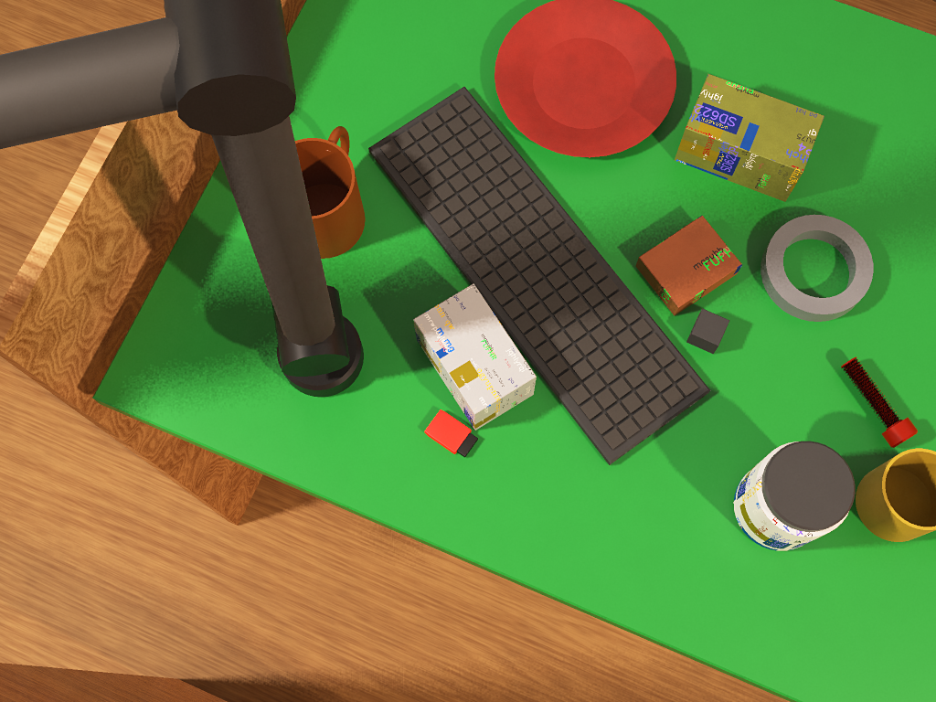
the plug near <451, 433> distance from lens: 1187 mm
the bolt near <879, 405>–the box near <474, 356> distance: 415 mm
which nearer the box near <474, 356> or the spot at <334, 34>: The box near <474, 356>
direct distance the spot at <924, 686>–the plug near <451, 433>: 519 mm
